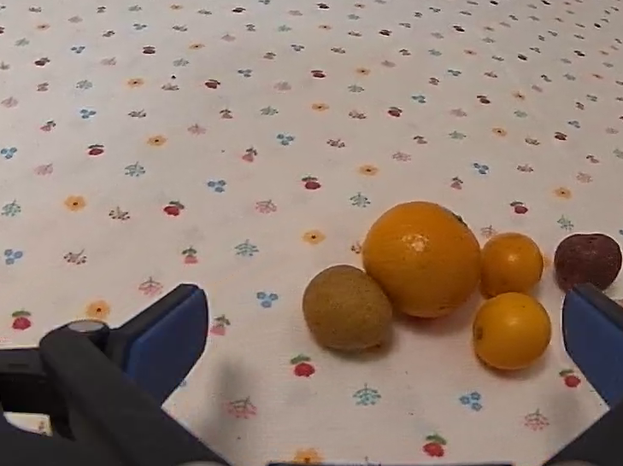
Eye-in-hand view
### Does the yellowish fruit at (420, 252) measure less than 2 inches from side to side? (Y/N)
Y

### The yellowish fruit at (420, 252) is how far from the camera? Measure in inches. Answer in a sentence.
The camera is separated from the yellowish fruit at (420, 252) by 7.5 inches.

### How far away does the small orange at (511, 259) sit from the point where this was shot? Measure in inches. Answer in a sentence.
In camera coordinates, the small orange at (511, 259) has a depth of 8.4 inches.

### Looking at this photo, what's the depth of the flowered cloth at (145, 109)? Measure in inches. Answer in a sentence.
The scene depth at the flowered cloth at (145, 109) is 10.5 inches.

